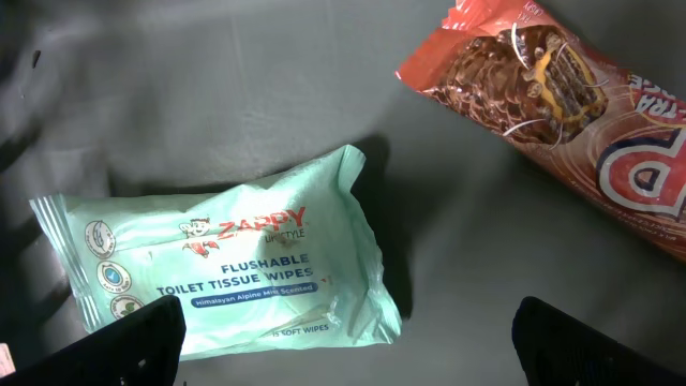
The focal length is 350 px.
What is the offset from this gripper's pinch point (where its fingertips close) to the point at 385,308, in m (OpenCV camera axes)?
(0.017, 0.012, 0.043)

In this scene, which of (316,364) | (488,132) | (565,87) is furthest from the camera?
(316,364)

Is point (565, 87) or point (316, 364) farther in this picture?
point (316, 364)

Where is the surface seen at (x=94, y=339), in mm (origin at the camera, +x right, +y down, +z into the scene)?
(-51, 29, 69)

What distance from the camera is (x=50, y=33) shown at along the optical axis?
142mm

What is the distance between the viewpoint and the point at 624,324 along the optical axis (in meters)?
0.143

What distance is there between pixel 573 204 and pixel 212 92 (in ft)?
0.502

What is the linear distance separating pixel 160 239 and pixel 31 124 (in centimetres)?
8.8

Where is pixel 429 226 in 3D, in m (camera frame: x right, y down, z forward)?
(0.034, 0.014, 0.144)

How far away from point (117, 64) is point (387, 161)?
12.0 cm

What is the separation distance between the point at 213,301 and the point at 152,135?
7.6cm

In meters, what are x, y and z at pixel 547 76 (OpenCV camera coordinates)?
(0.067, -0.039, 0.115)

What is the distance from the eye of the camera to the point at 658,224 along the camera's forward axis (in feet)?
0.409

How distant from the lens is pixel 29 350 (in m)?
0.157

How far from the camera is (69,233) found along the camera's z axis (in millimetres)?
134

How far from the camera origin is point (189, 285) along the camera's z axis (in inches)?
5.13

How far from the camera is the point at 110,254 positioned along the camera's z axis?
13.0 cm

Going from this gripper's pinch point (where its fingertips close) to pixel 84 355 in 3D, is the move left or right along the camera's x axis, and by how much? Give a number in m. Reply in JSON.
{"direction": "left", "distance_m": 0.048}

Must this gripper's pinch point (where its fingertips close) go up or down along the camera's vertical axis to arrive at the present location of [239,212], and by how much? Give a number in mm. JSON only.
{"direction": "up", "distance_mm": 27}

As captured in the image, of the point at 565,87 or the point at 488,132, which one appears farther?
the point at 488,132

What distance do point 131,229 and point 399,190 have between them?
0.103 m

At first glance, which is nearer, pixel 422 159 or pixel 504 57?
pixel 504 57

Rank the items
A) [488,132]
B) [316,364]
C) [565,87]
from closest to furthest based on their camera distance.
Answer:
[565,87]
[488,132]
[316,364]

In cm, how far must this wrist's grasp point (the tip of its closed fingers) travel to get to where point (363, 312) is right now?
4.2

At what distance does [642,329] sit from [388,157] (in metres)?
0.128

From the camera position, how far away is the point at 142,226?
126 mm

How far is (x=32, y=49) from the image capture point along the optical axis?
144 mm
